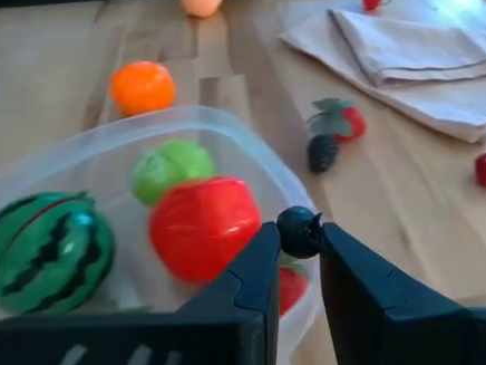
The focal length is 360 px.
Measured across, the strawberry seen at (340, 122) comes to 2.9 cm.
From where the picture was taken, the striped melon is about 15.5 cm away.
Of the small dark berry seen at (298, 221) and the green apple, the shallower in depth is the small dark berry.
